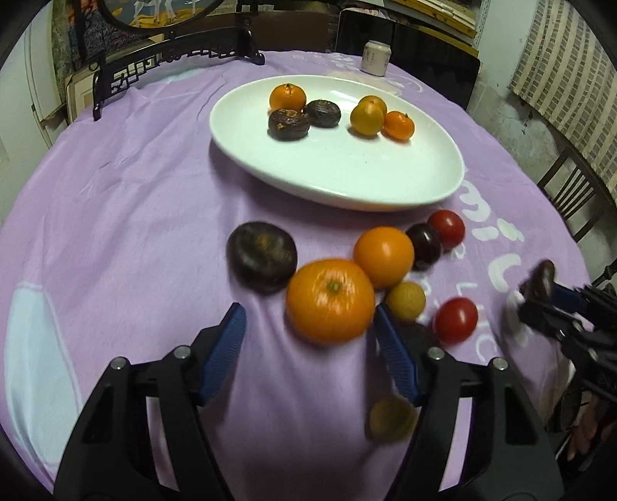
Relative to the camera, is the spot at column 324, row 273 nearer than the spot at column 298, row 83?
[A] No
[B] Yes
[B]
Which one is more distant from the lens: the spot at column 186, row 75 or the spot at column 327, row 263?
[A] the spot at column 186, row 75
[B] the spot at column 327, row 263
[A]
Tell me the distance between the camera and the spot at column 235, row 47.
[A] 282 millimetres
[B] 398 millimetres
[B]
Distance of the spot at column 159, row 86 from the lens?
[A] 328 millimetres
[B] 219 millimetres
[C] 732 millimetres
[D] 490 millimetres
[A]
